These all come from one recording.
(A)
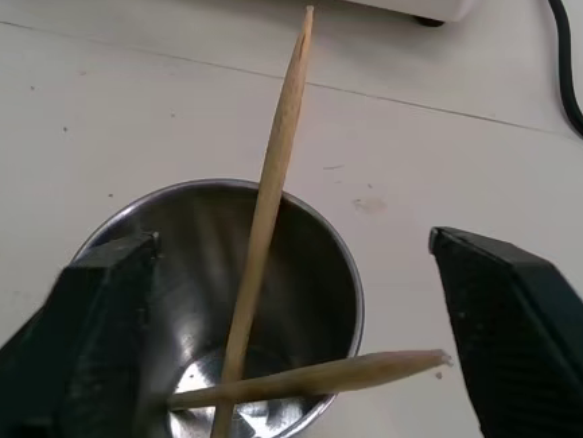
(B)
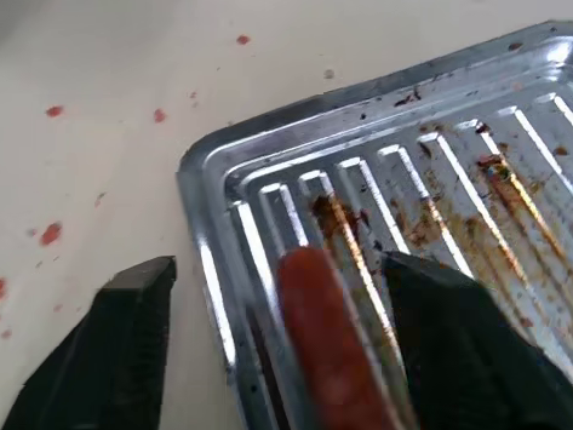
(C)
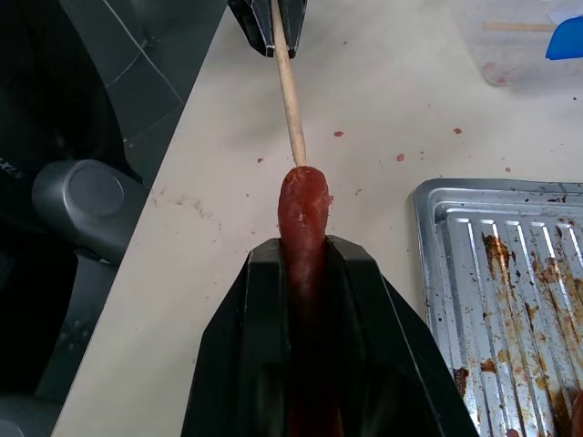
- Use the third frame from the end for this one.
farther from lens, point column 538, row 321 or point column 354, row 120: point column 354, row 120
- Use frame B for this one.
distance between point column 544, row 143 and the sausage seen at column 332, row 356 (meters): 0.098
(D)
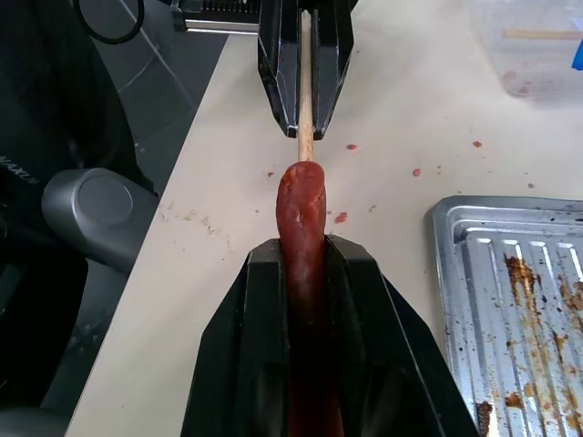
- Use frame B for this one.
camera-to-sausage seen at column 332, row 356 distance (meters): 0.112
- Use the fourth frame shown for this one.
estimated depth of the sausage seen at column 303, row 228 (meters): 0.089
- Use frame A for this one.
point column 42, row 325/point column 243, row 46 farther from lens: point column 243, row 46
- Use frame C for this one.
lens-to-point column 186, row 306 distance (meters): 0.187
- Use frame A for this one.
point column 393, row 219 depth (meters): 0.236
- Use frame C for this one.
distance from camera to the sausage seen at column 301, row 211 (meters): 0.091
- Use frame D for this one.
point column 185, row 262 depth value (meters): 0.197
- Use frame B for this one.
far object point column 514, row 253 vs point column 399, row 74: point column 399, row 74
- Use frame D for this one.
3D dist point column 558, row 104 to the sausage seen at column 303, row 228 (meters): 0.246
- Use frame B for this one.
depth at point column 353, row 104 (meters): 0.158
